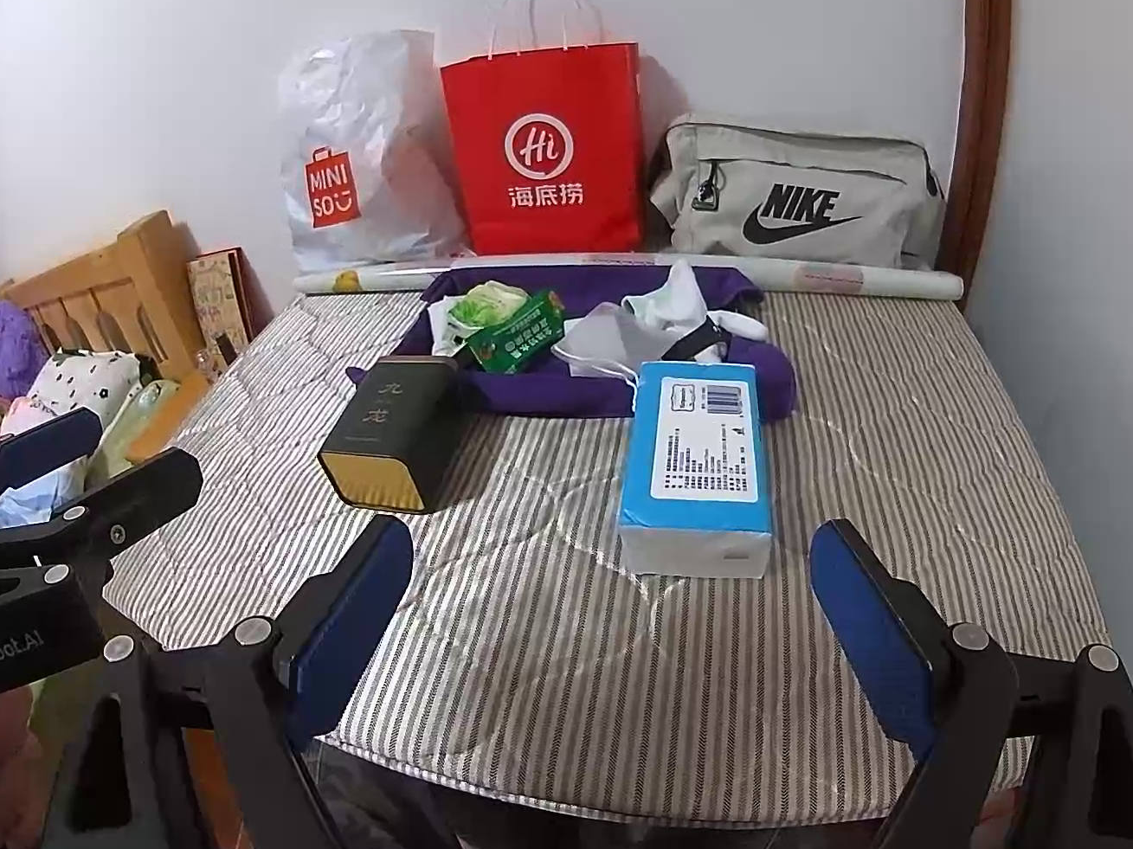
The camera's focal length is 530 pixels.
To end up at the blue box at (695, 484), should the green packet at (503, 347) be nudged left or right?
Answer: right
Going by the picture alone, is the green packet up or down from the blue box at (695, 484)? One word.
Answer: up
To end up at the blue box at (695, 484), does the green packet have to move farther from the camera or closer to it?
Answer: closer
